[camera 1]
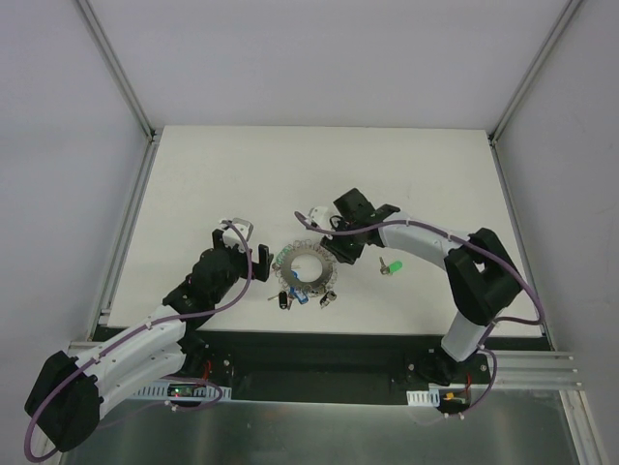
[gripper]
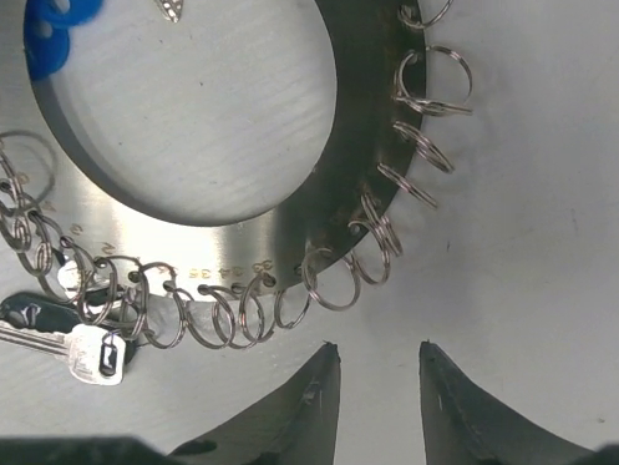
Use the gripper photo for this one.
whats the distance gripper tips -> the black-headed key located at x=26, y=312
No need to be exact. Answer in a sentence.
The straight-line distance between the gripper tips and the black-headed key located at x=26, y=312 is 13 cm.
